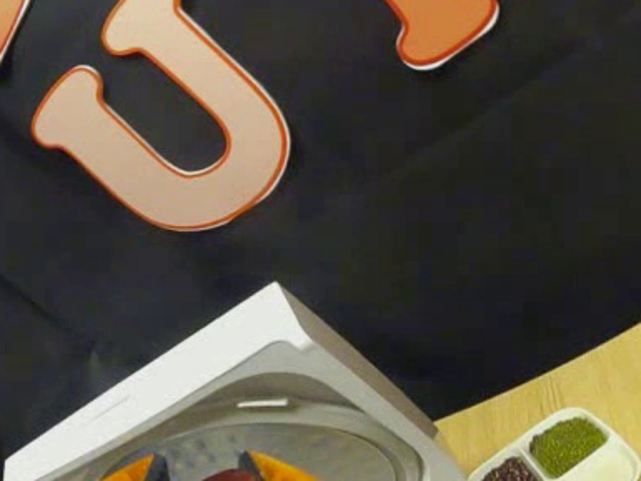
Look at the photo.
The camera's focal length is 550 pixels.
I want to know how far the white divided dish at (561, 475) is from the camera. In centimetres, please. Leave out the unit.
43.0
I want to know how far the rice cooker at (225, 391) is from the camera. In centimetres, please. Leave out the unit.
22.5
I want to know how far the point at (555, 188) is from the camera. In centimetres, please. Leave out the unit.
57.7
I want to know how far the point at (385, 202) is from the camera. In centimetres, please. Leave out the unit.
62.7
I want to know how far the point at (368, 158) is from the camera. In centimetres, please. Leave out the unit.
59.9
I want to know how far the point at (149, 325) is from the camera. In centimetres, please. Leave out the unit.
81.0
